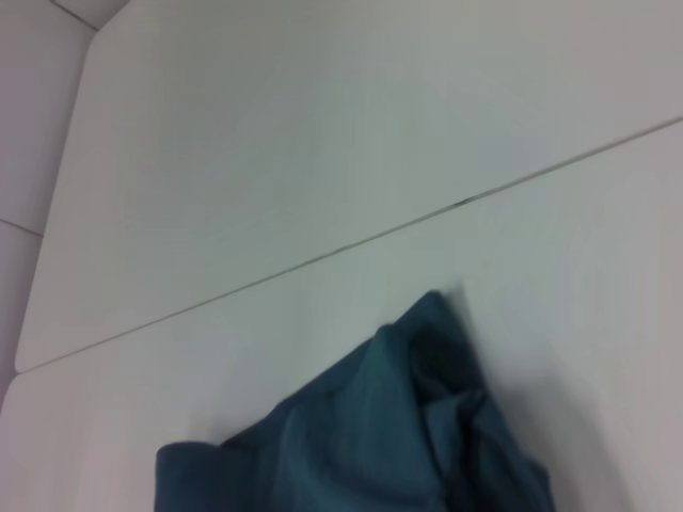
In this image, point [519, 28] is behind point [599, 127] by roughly 2.9 inches.
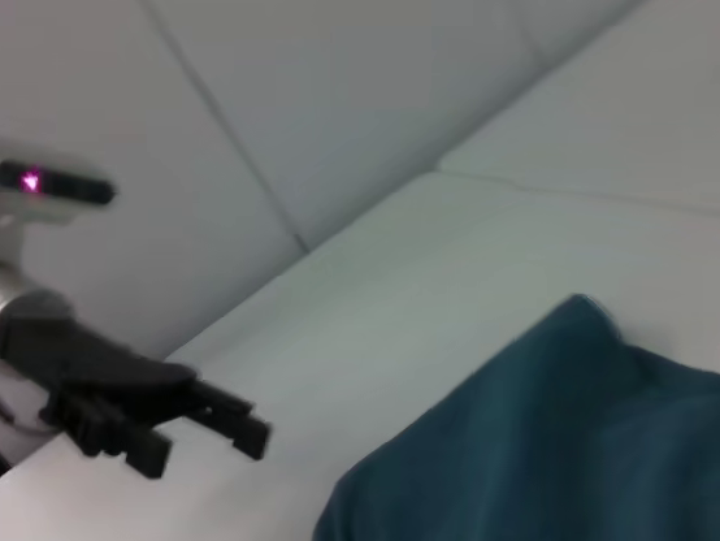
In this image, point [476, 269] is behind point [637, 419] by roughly 9.0 inches.
